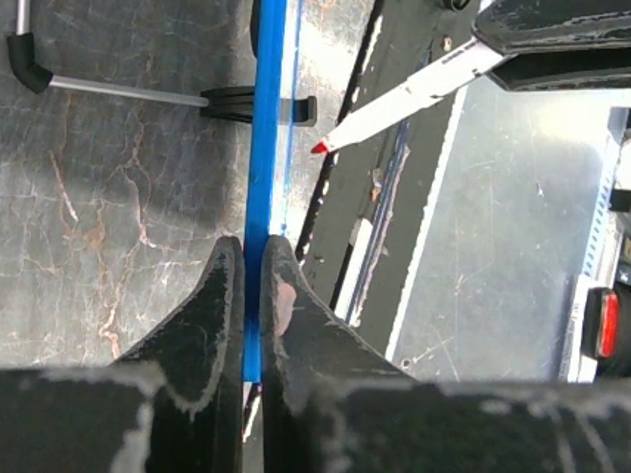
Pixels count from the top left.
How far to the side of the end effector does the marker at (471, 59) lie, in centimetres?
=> right 5.8
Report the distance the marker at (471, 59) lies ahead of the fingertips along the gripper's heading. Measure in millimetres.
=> 51
